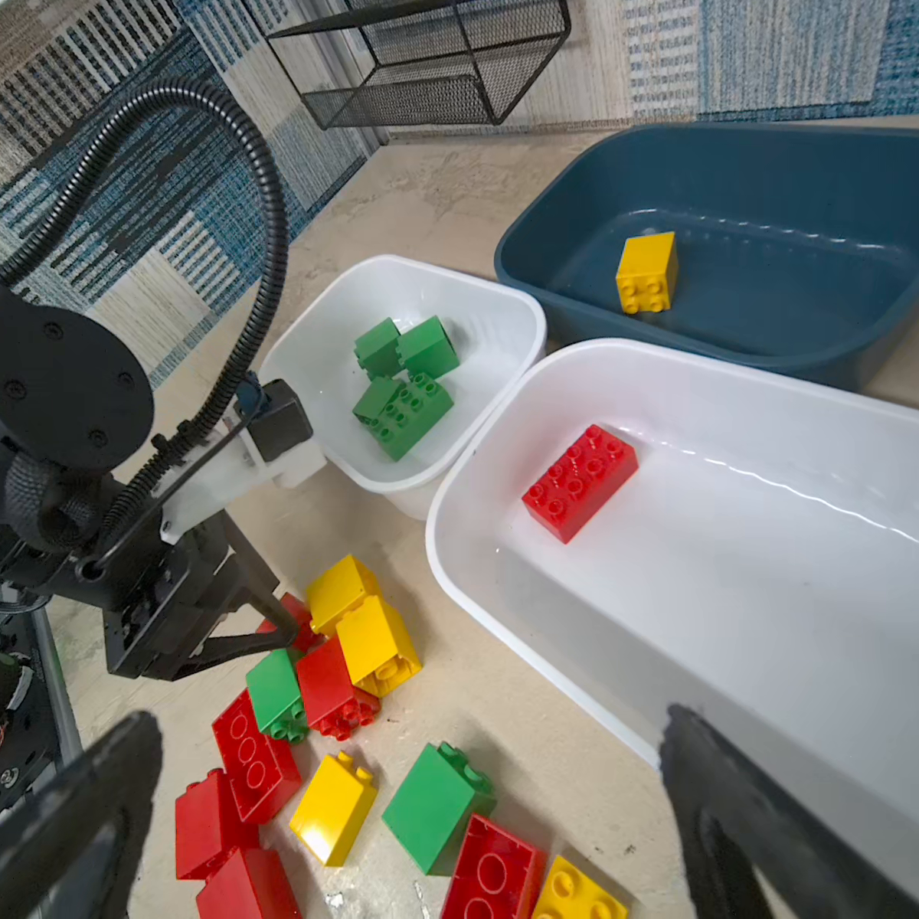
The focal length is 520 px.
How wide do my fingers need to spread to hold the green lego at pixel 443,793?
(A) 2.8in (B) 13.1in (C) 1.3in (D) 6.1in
C
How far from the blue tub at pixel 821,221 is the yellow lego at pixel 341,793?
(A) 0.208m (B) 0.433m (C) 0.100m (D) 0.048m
B
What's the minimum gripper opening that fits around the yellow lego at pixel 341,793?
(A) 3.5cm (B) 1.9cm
A
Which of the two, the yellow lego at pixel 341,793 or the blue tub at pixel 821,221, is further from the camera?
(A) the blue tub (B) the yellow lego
A
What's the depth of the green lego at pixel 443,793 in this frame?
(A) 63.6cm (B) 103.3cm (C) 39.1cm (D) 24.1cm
D
